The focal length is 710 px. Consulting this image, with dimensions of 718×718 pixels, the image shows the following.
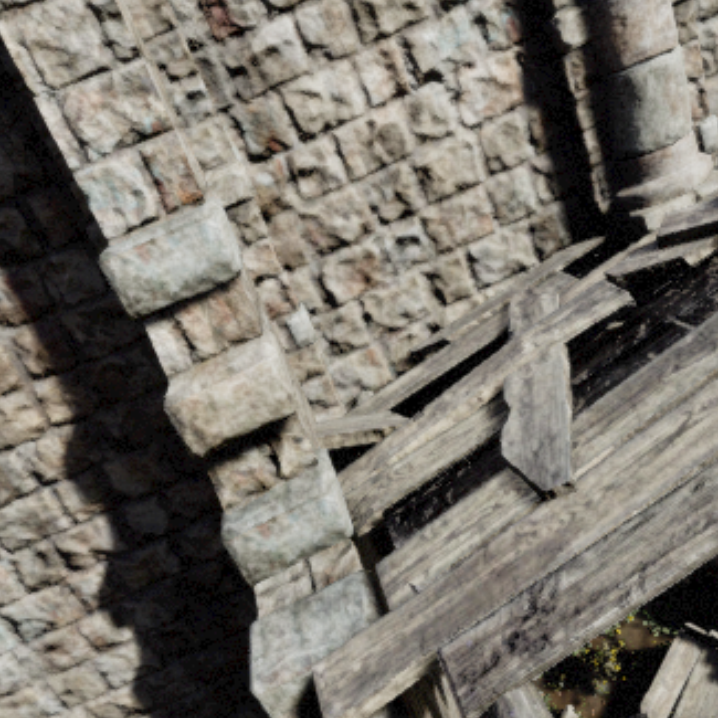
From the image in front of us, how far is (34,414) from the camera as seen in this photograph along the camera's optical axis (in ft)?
22.1

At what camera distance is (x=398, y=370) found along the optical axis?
23.4ft

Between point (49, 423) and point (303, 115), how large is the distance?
11.7 feet

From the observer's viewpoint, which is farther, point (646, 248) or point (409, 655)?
point (646, 248)

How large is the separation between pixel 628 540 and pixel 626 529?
0.27 ft

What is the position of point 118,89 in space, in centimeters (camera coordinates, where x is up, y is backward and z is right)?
(176, -509, -157)

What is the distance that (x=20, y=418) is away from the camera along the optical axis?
22.1ft

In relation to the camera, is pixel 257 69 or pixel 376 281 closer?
pixel 257 69

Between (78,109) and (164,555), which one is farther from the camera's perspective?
(164,555)

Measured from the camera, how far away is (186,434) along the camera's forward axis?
15.7ft

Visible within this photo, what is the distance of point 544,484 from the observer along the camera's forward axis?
3.92 m

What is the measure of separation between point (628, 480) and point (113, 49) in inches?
169

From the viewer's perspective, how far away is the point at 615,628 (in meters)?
7.87

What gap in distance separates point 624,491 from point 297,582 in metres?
2.35

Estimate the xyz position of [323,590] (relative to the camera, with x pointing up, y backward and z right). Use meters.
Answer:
(-1.53, -4.55, -0.22)

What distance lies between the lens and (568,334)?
17.4 ft

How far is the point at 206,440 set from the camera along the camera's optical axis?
4.83 metres

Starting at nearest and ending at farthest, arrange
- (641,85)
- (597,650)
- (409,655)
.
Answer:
(409,655) → (641,85) → (597,650)

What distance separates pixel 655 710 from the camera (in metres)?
6.57

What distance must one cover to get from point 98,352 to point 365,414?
246 cm

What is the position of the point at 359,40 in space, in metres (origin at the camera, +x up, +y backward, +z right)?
(2.66, -6.29, 0.04)

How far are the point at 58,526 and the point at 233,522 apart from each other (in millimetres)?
2958

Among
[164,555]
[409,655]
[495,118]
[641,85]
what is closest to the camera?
[409,655]
